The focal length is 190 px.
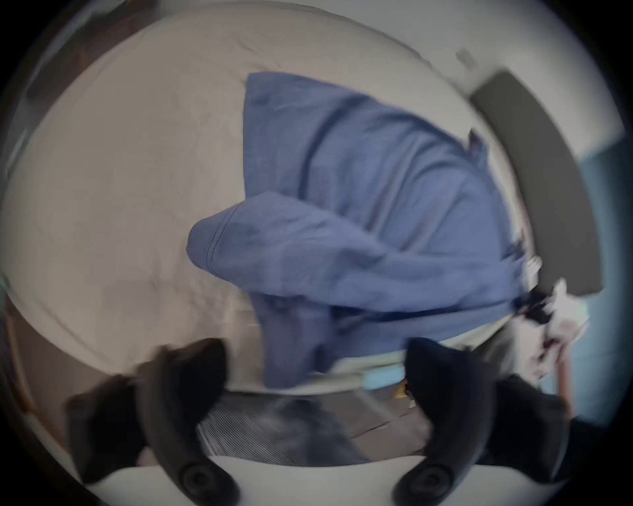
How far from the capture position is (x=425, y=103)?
0.264 m

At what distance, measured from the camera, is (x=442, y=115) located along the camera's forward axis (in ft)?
0.932

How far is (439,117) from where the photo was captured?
0.276 m
